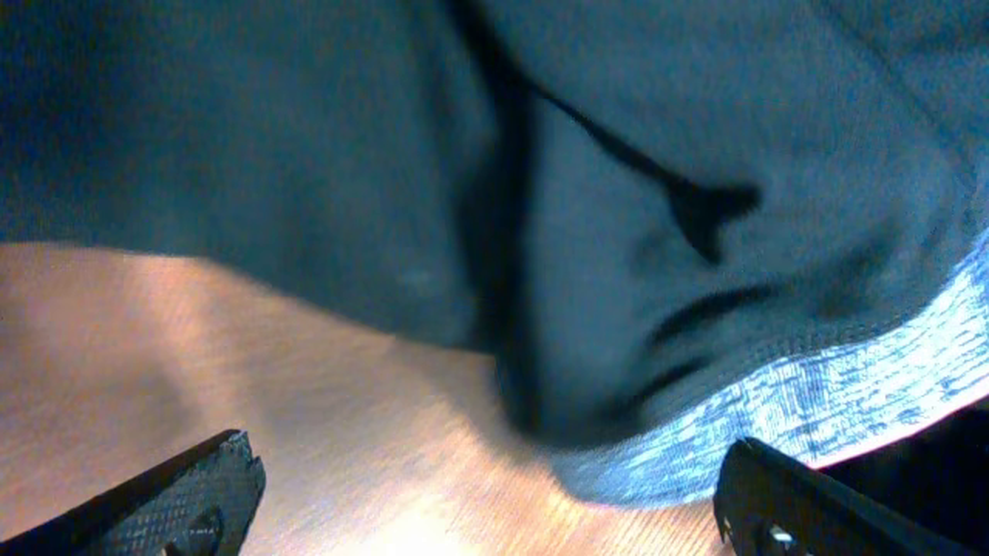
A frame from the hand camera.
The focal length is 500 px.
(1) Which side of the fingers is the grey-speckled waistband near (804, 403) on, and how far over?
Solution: Right: 8.5 centimetres
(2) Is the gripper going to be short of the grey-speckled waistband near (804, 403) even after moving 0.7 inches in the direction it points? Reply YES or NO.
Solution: YES
